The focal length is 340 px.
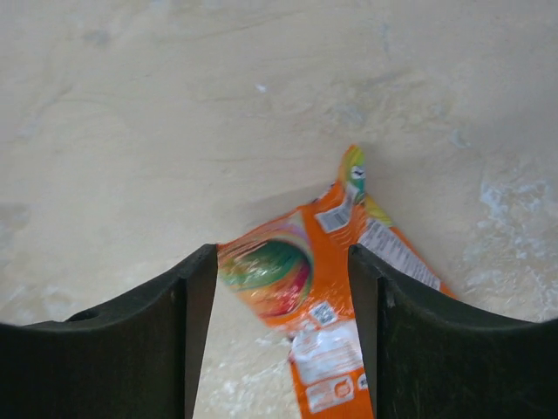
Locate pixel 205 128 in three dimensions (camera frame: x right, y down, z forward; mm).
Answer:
(-58, -62, 250)

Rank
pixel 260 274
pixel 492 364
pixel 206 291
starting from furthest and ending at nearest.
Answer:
pixel 260 274
pixel 206 291
pixel 492 364

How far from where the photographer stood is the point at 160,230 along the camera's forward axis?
26.3 centimetres

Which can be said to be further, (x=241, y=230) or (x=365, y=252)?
(x=241, y=230)

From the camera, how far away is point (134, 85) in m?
0.256

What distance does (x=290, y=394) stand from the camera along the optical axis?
25.6 centimetres

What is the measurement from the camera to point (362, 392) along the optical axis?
0.658 feet

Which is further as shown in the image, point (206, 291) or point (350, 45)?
point (350, 45)

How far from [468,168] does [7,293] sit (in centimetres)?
38.0

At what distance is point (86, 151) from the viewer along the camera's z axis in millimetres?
268

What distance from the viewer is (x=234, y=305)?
0.257 m

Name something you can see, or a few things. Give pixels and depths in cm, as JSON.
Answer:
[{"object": "orange snack packet", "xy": [324, 292], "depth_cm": 20.1}]

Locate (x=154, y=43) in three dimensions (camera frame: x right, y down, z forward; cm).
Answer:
(-9.6, -12.6, 25.1)

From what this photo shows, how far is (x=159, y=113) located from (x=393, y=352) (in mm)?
235

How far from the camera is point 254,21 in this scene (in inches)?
9.34

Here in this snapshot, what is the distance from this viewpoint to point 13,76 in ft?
0.897

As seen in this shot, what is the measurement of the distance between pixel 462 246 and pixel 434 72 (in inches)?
4.54

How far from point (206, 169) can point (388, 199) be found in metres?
0.132
